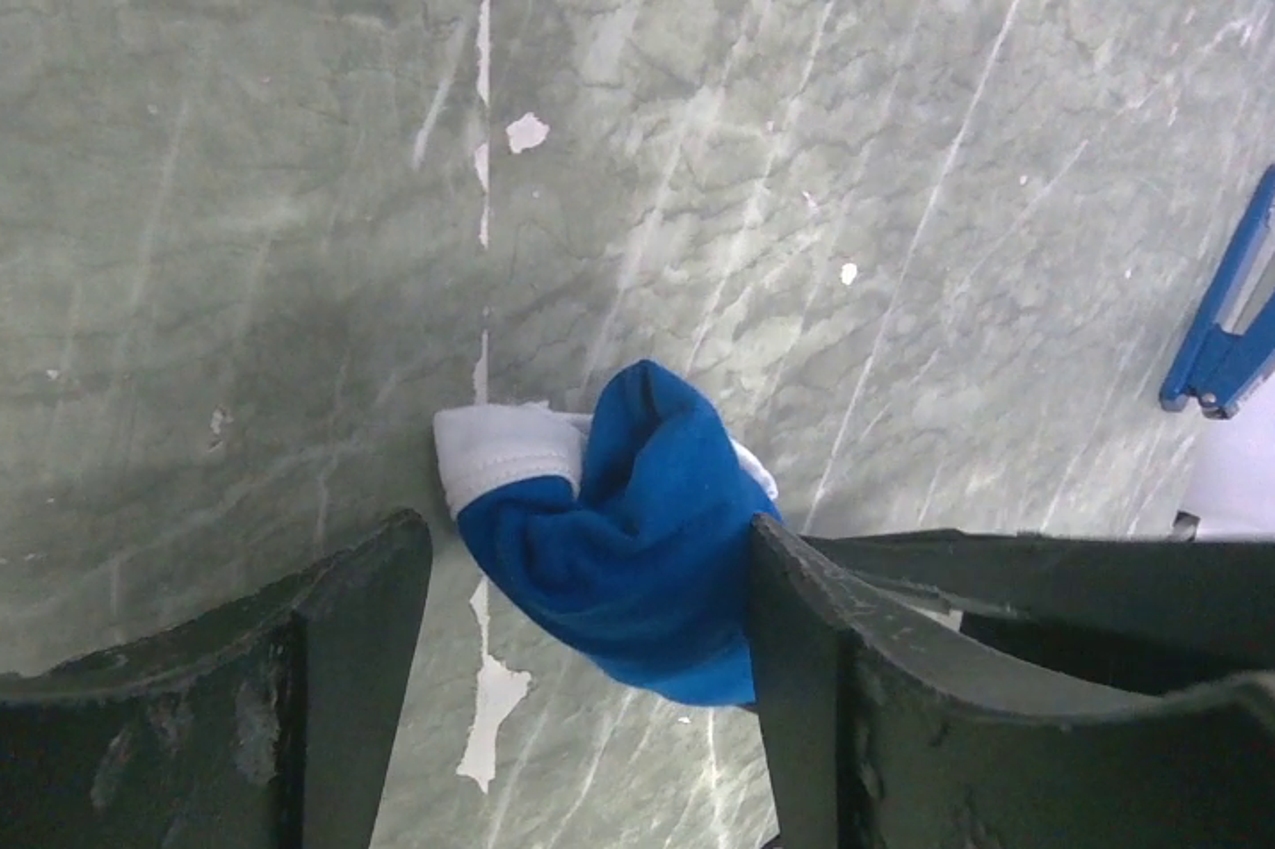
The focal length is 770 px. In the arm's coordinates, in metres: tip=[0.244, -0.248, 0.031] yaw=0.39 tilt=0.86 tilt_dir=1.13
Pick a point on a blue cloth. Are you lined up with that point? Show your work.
Blue cloth: pixel (613, 559)
Spot straight below the gripper: (577, 522)
Offset right in the image ≈ -0.006 m (measured parallel to the ground, though from here the point appears right of the landing spot)
Offset up in the image ≈ 0.001 m
Image right, in the arm's axes = (cos(yaw), sin(yaw)) = (cos(0.39), sin(0.39)) = (0.925, 0.380)
Image up, in the arm's axes = (-sin(yaw), cos(yaw)) = (-0.380, 0.925)
Move = offset right * image right + offset up * image up = -0.006 * (0.925, 0.380) + 0.001 * (-0.380, 0.925) = (-0.006, -0.001) m
Goal = tip + move = (0.244, -0.248) + (-0.006, -0.001) = (0.238, -0.249) m
Distance to move = sqrt((-0.006)^2 + (-0.001)^2) = 0.006 m
Lined up (within 0.02 m)? 0.006 < 0.02, so yes
